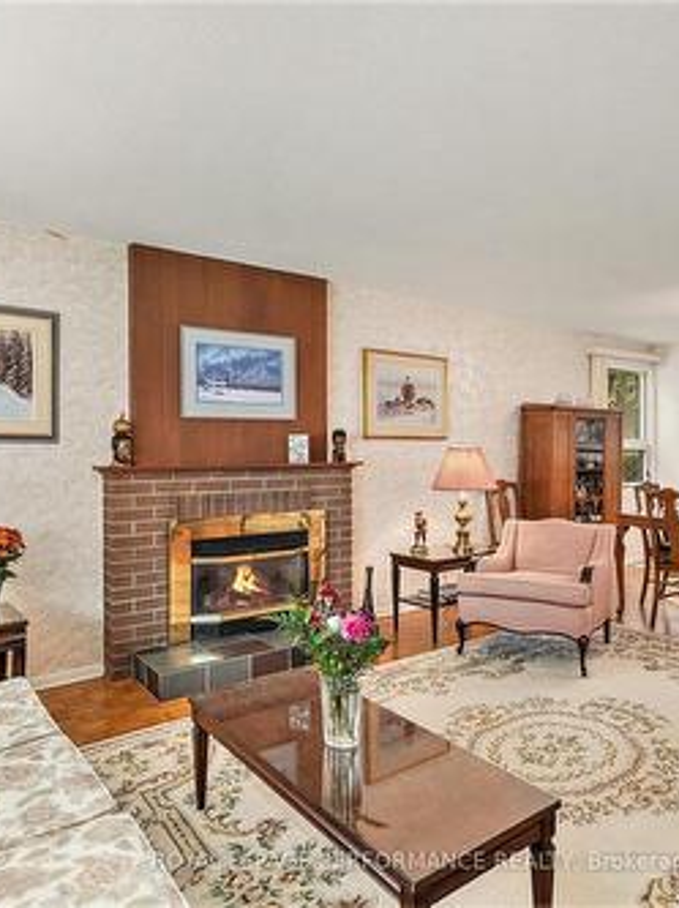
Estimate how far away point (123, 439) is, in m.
3.596
